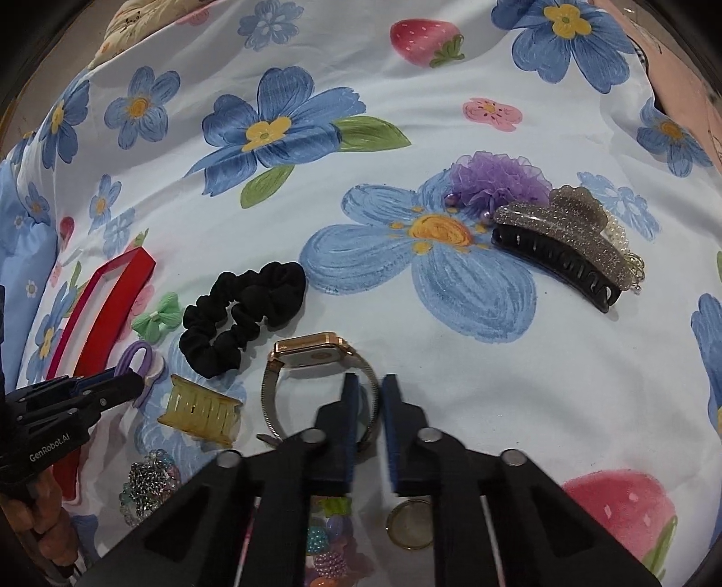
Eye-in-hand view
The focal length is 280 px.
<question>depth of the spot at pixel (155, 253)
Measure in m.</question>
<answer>Looks like 0.249m.</answer>
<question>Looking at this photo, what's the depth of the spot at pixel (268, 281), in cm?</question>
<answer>Roughly 15.2cm from the viewpoint.</answer>
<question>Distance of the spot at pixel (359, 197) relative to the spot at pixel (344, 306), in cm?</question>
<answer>My estimate is 11.0cm.</answer>
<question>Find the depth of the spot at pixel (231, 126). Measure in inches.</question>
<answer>Estimated at 13.3in.</answer>
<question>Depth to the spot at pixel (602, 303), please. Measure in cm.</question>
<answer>I'd say 11.7cm.</answer>
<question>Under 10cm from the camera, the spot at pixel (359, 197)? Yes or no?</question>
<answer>no</answer>
